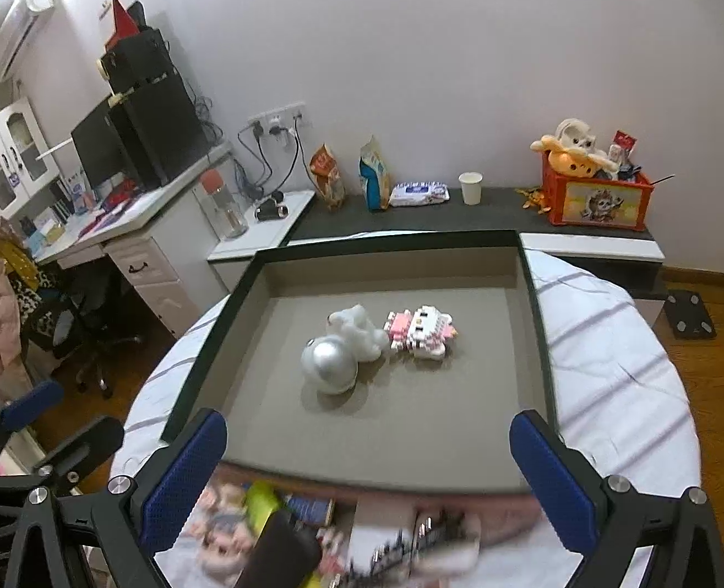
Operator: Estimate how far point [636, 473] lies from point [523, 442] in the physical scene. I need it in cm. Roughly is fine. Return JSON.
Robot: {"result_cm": 18}
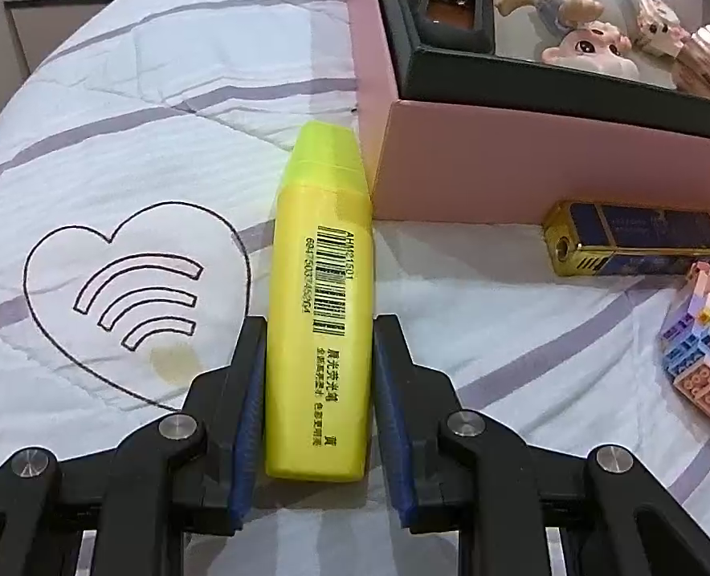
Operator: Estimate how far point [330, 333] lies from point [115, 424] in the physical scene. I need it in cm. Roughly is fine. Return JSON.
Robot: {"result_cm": 6}
